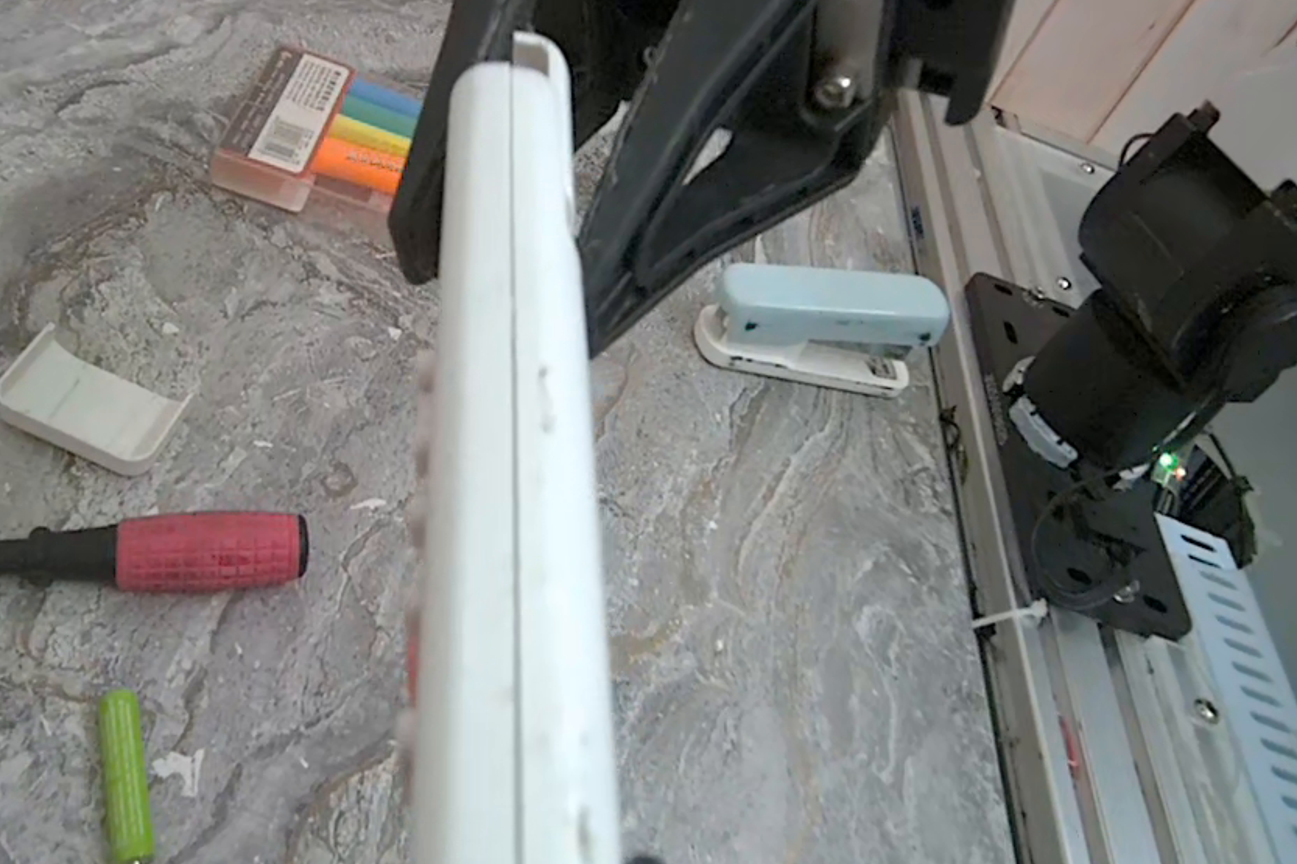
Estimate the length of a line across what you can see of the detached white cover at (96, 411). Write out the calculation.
True span ≈ 5.7 cm
Edges: (9, 366), (164, 446)
Span in pixels = √((164 − 9)² + (446 − 366)²) = 174 px
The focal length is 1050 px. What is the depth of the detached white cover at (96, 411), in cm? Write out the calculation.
Depth = focal length × true span ÷ span in pixels = 1050 × 5.7 ÷ 174 = 34.4 cm
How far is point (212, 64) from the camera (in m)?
0.501
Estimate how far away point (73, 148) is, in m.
0.436
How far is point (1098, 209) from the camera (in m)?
0.437
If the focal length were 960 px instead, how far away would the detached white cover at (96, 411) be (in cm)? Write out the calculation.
Depth = focal length × true span ÷ span in pixels = 960 × 5.7 ÷ 174 = 31.4 cm
